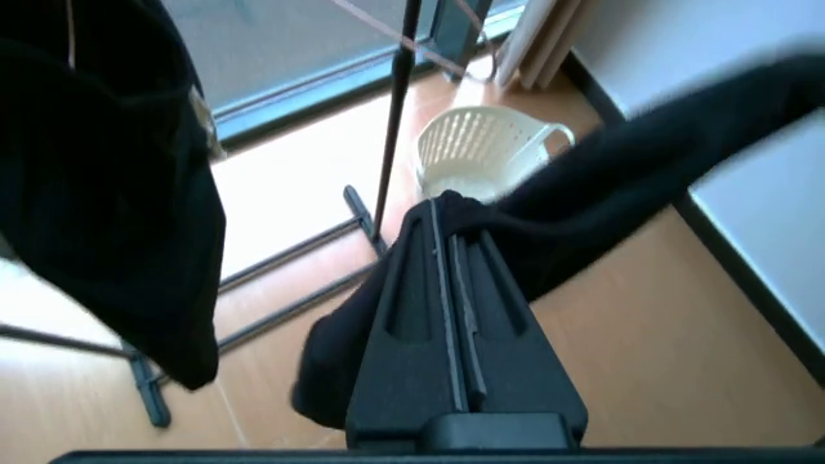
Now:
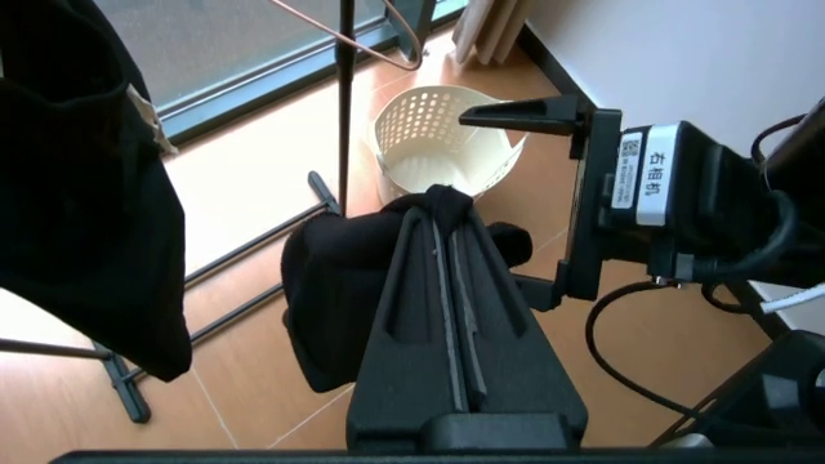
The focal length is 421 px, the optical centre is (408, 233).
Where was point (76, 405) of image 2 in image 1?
[100, 403]
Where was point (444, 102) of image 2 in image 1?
[486, 123]
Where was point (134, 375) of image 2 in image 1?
[158, 378]
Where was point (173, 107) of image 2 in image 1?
[221, 113]
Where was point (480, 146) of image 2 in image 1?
[519, 170]
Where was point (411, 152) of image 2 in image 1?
[449, 172]
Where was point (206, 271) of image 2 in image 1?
[238, 277]
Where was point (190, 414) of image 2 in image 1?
[209, 422]
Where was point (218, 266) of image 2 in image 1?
[250, 273]
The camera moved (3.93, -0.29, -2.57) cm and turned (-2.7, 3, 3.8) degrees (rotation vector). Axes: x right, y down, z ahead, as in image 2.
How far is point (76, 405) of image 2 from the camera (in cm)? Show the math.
Match in image 1: (100, 403)
Lens distortion: small
Without the rotation = (100, 403) rotated by (2.7, -3, -3.8) degrees = (83, 408)
Disparity in x = 83 - 76 = 7 px, too small to triangulate
Estimated depth ~ 109.4 cm
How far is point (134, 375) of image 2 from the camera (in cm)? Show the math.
Match in image 1: (158, 378)
Lens distortion: small
Without the rotation = (158, 378) rotated by (2.7, -3, -3.8) degrees = (141, 378)
Disparity in x = 141 - 134 = 7 px, too small to triangulate
Estimated depth ~ 112.6 cm
